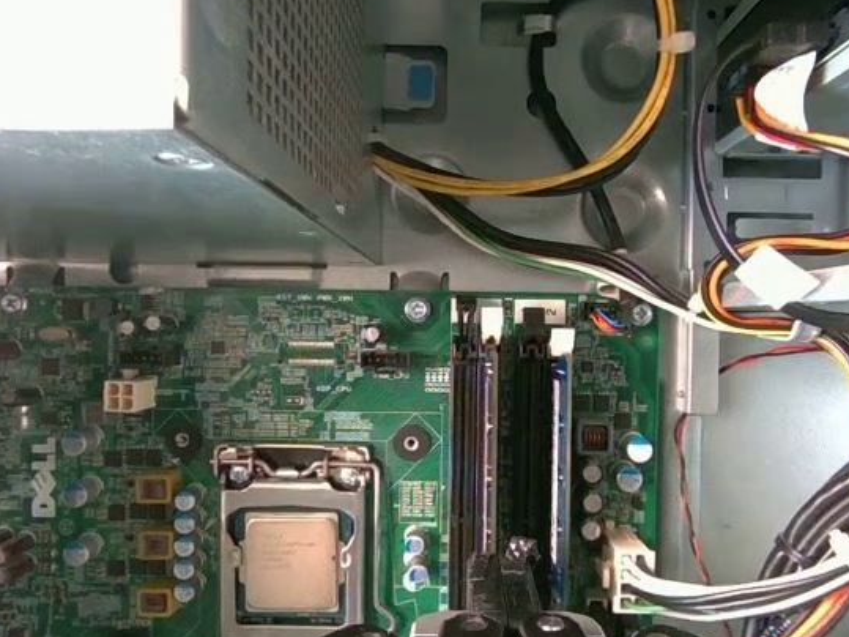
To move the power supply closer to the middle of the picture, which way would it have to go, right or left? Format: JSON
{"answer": "right"}
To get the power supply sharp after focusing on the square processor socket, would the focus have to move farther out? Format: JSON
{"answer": "no"}
